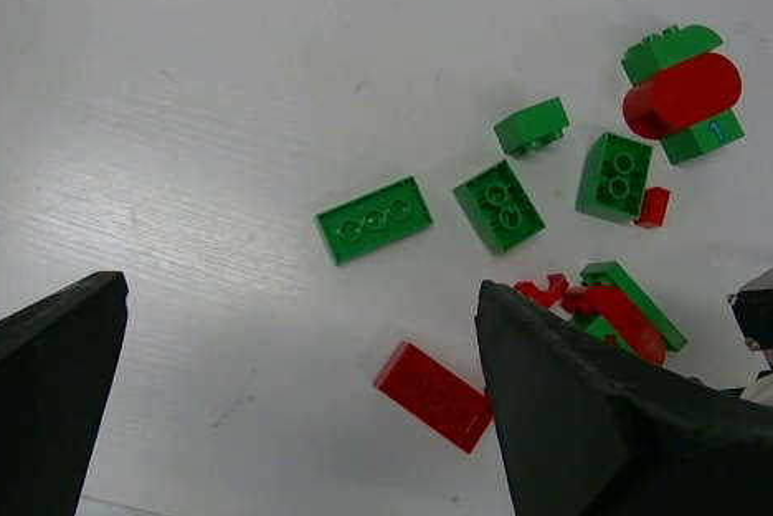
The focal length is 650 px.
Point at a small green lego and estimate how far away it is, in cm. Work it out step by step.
Position in the image: (618, 162)
Edges: (605, 219), (624, 137)
Apparent span = sqrt((624 - 605)**2 + (219 - 137)**2) = 84 px
Physical span ~ 5.3 cm
Distance from the camera = focal length * physical span / apparent span = 650 * 5.3 / 84 = 41.0 cm
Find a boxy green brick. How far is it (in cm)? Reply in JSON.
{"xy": [722, 129], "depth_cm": 39.2}
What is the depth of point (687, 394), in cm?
8.2
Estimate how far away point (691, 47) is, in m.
0.40
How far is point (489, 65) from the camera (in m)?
0.41
